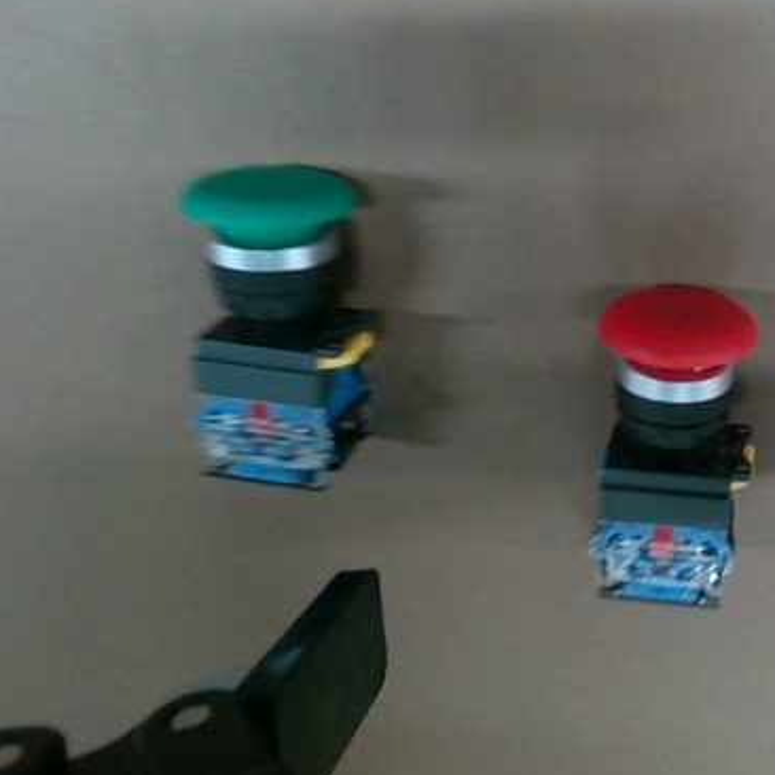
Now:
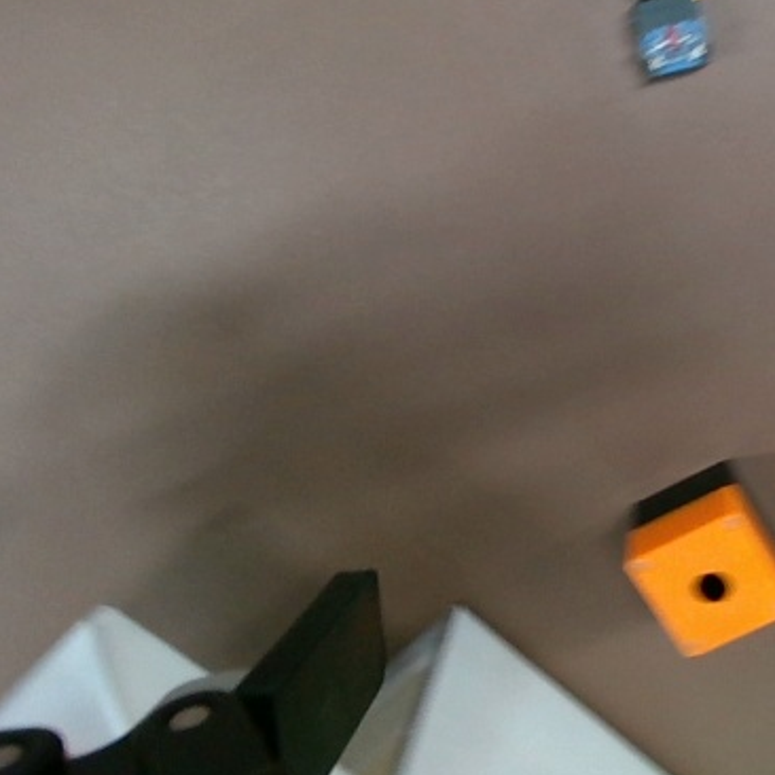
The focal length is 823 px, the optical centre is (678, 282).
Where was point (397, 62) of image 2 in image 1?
out of view
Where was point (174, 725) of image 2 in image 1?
on the gripper
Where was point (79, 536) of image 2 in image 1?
out of view
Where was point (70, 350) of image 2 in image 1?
out of view
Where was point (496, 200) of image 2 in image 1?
out of view
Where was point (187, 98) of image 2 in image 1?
out of view
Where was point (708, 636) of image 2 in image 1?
out of view
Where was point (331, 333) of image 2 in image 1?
out of view
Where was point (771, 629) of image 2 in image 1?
out of view
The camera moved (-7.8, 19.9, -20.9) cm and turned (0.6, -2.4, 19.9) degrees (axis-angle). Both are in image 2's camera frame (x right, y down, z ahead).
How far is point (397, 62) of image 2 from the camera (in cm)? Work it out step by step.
Same point in image 1: out of view, so can't triangulate
Depth by eye: about 45.5 cm
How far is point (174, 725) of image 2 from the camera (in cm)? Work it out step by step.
Same point in image 1: it moves with the camera, so can't triangulate
Depth by eye: about 10.2 cm
